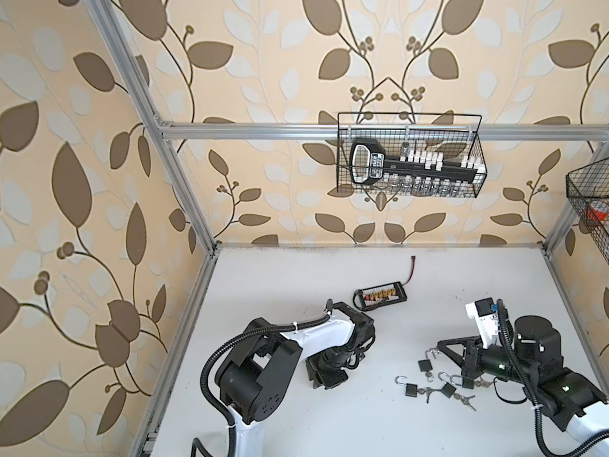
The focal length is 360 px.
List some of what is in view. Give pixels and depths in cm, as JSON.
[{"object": "black socket tool set", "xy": [410, 172], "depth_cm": 87.5}, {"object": "red black lead wire", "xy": [413, 258], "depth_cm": 118.9}]
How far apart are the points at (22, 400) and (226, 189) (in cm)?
71.6
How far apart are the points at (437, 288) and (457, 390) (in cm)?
33.2
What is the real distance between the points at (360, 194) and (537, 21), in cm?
59.2
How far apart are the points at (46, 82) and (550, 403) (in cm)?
100.8
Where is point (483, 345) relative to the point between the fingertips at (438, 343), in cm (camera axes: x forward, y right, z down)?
-8.0, 6.5, -1.0
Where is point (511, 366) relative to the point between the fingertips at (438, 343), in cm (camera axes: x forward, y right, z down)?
-11.0, 10.6, 2.2
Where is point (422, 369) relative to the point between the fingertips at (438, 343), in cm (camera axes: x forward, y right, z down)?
19.0, 0.1, 10.0
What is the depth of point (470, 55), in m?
0.812
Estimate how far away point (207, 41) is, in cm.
80.0
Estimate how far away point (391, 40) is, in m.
0.790
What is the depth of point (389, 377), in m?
0.940
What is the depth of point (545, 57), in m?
0.815
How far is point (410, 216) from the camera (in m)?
1.183
